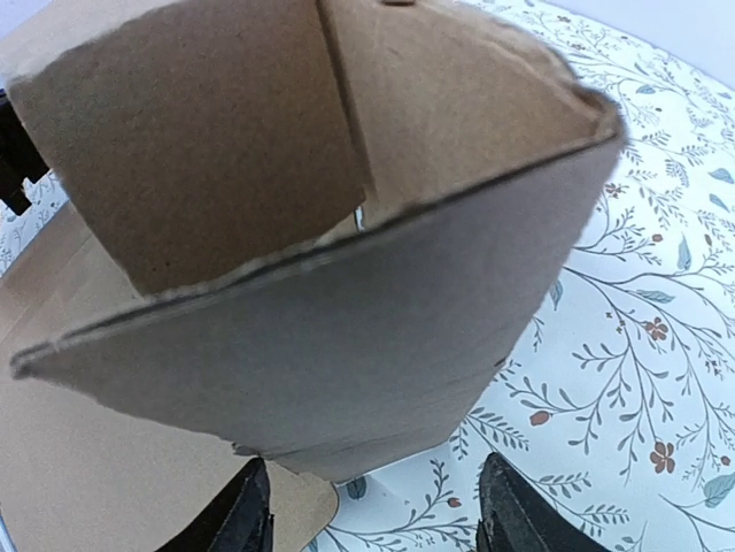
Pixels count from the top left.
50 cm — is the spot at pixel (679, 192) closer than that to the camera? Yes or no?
Yes.
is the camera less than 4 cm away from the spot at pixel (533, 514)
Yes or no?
No.
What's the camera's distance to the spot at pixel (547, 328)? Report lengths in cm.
~20.1 cm.
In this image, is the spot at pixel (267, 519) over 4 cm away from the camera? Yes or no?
Yes.
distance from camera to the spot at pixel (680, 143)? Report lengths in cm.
~25.7 cm.
